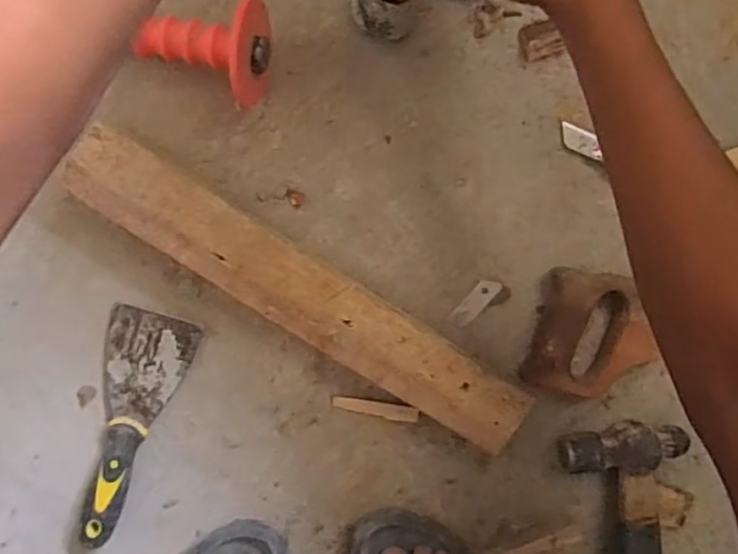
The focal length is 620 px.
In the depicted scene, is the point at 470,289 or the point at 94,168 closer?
the point at 94,168

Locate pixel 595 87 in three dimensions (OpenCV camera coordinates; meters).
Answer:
(0.126, -0.105, 0.339)

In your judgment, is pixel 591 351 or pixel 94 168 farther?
pixel 591 351

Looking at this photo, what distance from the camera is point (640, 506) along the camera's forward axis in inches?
20.85

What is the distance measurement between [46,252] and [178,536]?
0.262 metres

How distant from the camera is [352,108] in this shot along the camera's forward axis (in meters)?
0.509

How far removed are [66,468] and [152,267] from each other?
0.183 m

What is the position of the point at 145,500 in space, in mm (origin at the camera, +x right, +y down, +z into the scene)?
(-189, 189, 533)

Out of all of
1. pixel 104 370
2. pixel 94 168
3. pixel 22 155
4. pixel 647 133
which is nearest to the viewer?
pixel 22 155

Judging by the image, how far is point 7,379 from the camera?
20.09 inches

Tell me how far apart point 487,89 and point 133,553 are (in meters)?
0.495

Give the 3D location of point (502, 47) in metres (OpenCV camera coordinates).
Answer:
(0.113, -0.193, 0.518)

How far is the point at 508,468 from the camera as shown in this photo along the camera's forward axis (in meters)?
0.548

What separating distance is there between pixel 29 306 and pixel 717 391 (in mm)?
490

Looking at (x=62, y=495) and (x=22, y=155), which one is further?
(x=62, y=495)

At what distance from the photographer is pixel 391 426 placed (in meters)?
0.542

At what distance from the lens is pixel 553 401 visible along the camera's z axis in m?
0.540

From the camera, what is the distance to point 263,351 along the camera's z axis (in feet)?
1.732

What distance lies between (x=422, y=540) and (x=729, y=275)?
1.141 ft

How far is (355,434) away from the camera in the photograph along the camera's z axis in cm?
54.0

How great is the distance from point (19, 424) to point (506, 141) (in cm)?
46.7

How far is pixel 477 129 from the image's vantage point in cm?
52.4

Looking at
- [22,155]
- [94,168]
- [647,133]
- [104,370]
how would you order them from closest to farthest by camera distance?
[22,155] < [647,133] < [94,168] < [104,370]
